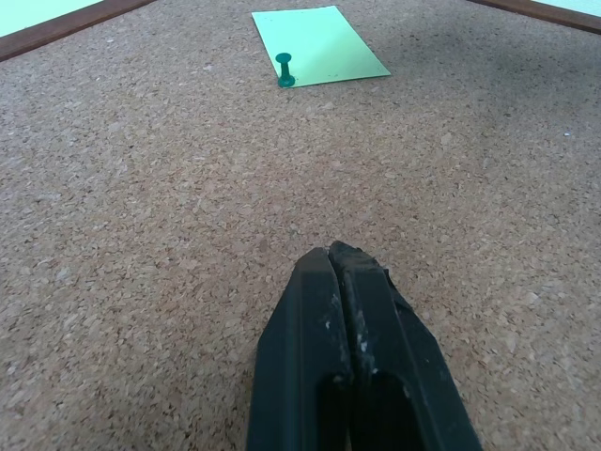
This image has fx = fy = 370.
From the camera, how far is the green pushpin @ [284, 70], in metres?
0.159 m from the camera.
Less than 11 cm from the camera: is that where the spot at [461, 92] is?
no
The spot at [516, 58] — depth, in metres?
Estimated at 0.185 m.
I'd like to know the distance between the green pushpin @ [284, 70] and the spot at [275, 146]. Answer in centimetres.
Approximately 4.3 cm.
